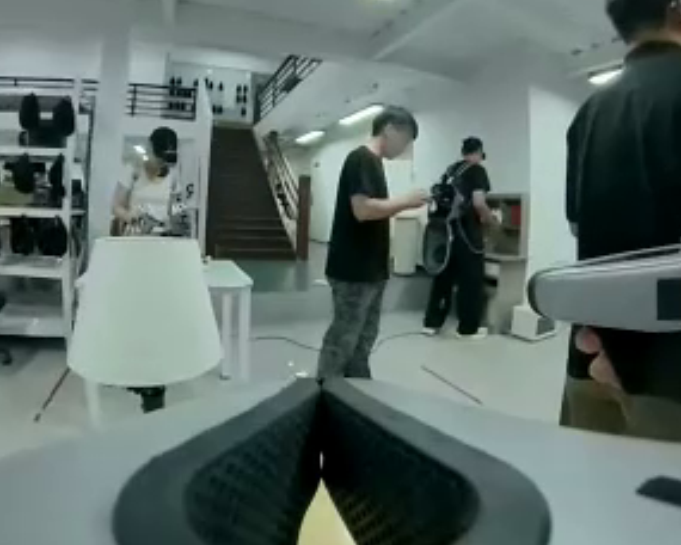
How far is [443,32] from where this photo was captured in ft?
9.853

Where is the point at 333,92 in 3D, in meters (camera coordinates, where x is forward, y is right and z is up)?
(4.659, -0.080, 2.533)

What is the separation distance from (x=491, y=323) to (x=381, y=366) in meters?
1.424

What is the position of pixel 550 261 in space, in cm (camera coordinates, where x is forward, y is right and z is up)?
(351.7, 217.8, 5.3)

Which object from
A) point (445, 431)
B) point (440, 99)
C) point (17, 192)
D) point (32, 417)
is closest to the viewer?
point (445, 431)

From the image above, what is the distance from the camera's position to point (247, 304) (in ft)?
5.771

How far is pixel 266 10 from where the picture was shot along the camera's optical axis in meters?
2.724

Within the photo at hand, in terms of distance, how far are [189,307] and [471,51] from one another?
13.624ft

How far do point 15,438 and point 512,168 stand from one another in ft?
14.192

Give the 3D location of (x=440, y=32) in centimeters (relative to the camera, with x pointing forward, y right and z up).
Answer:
(300.2, 103.5, 232.0)

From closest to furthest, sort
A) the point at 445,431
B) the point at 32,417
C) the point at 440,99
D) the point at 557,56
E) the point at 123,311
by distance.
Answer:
the point at 445,431
the point at 123,311
the point at 32,417
the point at 557,56
the point at 440,99

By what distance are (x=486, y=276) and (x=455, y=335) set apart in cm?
67.4

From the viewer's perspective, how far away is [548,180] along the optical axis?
11.087ft

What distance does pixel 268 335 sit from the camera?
126.82 inches

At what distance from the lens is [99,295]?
0.401 metres

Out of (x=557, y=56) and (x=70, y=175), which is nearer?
(x=70, y=175)

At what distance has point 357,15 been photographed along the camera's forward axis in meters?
2.840

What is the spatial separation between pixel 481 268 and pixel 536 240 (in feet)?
2.343

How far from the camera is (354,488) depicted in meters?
0.098

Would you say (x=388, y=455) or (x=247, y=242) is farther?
(x=247, y=242)

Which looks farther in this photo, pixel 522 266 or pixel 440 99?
pixel 440 99

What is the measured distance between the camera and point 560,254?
3.578 m

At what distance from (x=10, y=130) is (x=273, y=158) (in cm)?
363.5
